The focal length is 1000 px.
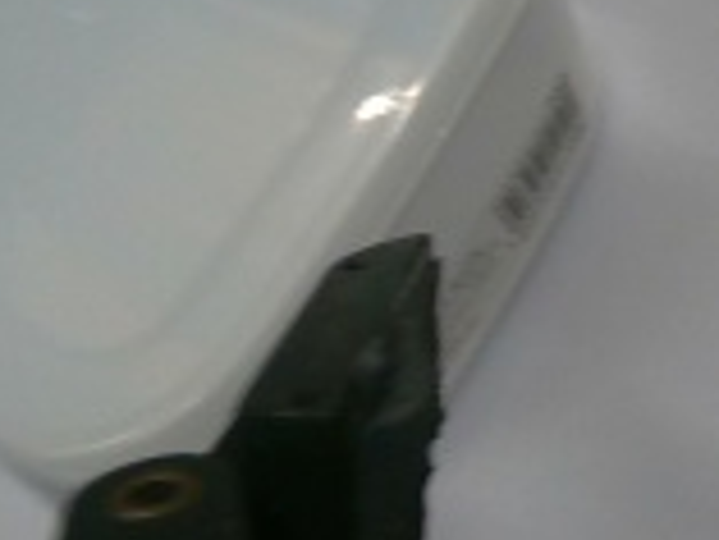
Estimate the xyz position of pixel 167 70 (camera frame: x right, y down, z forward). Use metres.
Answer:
(-0.026, -0.028, 0.150)

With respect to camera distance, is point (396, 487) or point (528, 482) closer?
point (396, 487)

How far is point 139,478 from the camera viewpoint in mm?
77

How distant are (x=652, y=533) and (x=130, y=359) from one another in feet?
0.284

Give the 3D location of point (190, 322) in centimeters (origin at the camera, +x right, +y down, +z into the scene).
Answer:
(-2.0, 0.6, 13.1)

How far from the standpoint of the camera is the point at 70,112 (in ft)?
0.510

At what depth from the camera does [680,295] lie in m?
0.172

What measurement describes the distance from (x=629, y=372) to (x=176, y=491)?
0.113 metres

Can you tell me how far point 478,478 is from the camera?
6.95 inches

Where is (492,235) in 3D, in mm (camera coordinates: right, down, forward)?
(23, -6, 169)

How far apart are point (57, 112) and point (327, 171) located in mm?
48

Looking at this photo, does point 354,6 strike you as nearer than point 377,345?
No

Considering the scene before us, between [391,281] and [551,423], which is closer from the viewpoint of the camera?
[391,281]

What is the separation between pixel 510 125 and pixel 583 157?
0.033 m

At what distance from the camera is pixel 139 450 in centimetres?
13.0

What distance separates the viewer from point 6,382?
14.2cm

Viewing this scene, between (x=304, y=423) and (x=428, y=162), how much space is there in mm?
70

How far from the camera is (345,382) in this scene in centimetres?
7.8

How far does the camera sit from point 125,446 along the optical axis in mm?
130

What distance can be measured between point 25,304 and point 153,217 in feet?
0.070

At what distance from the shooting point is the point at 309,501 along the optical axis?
0.076 meters

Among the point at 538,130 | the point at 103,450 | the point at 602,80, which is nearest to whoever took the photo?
the point at 103,450

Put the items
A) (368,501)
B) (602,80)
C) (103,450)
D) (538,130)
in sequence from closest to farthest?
(368,501)
(103,450)
(538,130)
(602,80)
